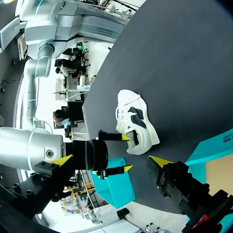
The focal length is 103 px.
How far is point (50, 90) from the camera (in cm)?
329.6
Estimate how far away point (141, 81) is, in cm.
39.9
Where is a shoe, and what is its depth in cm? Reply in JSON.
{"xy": [137, 124], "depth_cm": 34.9}
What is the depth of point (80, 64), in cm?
328.6
